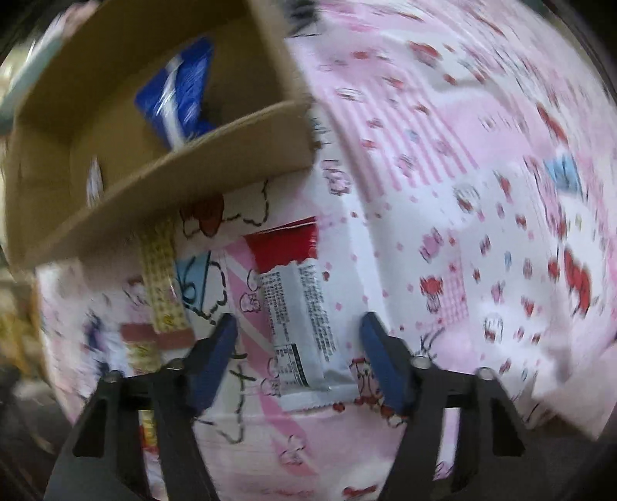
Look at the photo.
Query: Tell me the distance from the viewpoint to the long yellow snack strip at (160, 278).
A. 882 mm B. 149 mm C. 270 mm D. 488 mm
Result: B
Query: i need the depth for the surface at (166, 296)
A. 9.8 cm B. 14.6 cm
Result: B
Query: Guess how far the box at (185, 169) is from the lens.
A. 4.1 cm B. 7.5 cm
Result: B
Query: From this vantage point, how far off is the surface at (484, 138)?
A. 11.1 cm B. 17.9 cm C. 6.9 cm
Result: A
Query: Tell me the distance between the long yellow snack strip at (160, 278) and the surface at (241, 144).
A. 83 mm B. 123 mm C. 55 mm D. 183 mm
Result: B
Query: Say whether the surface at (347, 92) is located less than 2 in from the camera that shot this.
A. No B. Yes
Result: A
